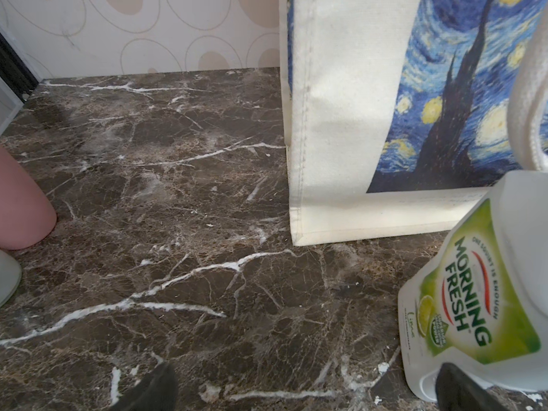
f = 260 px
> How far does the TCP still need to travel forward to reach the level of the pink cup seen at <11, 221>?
15.2 centimetres
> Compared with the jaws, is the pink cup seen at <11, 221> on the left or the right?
left
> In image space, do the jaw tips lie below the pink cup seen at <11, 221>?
yes
